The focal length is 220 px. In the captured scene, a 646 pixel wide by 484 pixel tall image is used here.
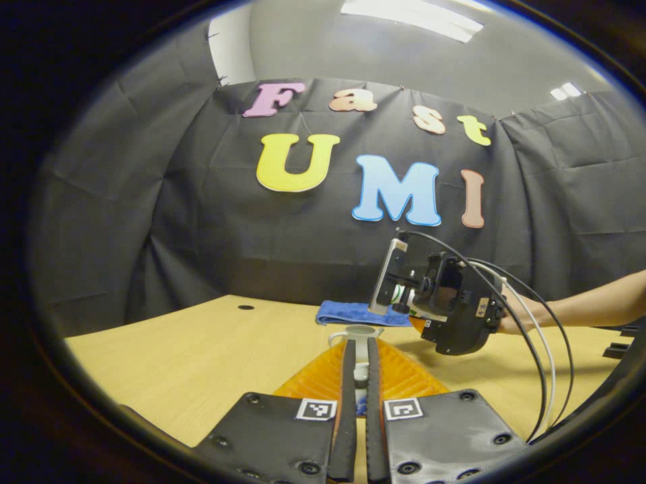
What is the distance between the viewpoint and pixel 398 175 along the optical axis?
2.728 feet

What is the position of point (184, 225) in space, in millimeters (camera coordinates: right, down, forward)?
(-631, -87, 820)

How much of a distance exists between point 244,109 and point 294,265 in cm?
101.0

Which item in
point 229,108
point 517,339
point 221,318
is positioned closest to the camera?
point 517,339

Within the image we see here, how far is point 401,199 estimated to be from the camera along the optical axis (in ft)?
2.654

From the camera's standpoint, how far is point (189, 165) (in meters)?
0.853

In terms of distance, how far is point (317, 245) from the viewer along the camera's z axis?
0.815m

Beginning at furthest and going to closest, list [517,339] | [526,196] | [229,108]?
[229,108] > [526,196] > [517,339]

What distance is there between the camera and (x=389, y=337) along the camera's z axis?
477 millimetres

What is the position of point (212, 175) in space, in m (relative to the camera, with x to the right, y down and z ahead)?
(-0.517, -0.342, 0.857)

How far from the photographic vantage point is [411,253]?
0.782 meters

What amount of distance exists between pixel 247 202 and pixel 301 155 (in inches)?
12.84

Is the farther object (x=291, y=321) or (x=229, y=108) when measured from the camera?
(x=229, y=108)

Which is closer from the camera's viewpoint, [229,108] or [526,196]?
[526,196]

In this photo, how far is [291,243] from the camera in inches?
32.41

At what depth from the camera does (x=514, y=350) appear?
27.4cm

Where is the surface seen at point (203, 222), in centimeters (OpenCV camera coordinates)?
(-52.6, -10.0, 83.4)

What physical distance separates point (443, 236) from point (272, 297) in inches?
29.71

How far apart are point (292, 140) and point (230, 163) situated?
307mm

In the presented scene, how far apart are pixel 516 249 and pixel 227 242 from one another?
1.297 m

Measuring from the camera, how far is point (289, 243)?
82.4 cm

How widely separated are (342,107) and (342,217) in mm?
705
